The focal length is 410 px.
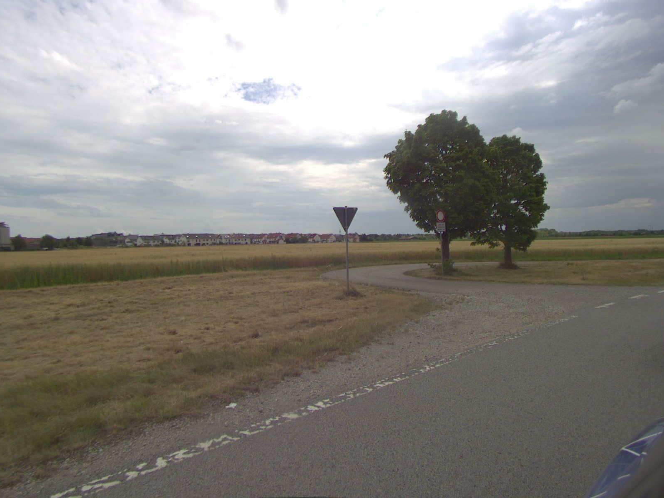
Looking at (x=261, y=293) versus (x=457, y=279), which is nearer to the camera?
(x=261, y=293)

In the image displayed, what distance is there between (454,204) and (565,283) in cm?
996

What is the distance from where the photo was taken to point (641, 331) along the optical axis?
23.8ft

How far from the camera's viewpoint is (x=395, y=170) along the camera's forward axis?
21847mm

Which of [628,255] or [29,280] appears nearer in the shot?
[29,280]

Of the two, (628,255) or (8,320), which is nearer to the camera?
(8,320)

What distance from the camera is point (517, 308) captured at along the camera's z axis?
33.6ft

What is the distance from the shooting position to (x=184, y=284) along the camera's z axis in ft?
49.5

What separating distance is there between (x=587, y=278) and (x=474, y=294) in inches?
341

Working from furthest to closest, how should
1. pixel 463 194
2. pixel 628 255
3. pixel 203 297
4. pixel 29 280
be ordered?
pixel 628 255 > pixel 463 194 > pixel 29 280 > pixel 203 297

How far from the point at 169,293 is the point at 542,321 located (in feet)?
34.5

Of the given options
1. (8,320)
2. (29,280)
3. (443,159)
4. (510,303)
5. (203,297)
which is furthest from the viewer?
(443,159)

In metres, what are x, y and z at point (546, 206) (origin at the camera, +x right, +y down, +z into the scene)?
(13.56, -2.60, 27.14)

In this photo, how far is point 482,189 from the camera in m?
21.0

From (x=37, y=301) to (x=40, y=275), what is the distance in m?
6.49

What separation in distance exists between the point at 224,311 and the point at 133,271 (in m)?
12.1

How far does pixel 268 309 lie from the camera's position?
972 cm

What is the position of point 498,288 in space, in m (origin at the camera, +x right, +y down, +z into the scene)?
(5.69, 1.30, 14.64)

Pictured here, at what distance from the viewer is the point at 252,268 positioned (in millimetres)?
24580

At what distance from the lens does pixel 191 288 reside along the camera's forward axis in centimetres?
1433

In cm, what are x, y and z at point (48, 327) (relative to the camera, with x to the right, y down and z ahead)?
(-587, 157, 817)

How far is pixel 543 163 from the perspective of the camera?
89.5 ft

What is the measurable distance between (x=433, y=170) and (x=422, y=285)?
11.4 m
